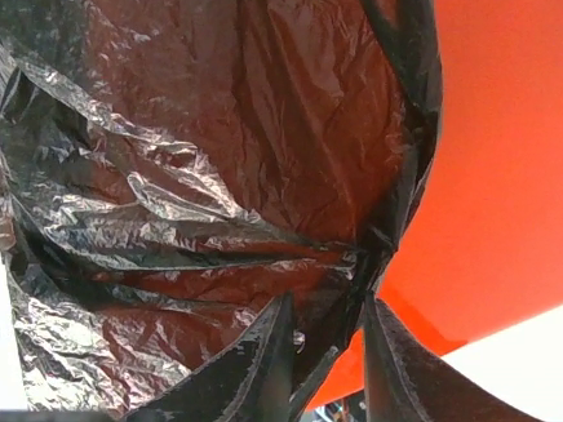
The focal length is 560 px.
Query: How far apart are pixel (225, 392) and the bag near (168, 125) in real space, point to point in inches?
Result: 2.8
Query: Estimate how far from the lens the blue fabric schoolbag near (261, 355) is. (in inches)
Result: Not in the image.
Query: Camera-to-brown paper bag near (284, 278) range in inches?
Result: Not in frame.
Query: How far away does pixel (124, 137) sit from the point where this was shot in inches?
Result: 5.3
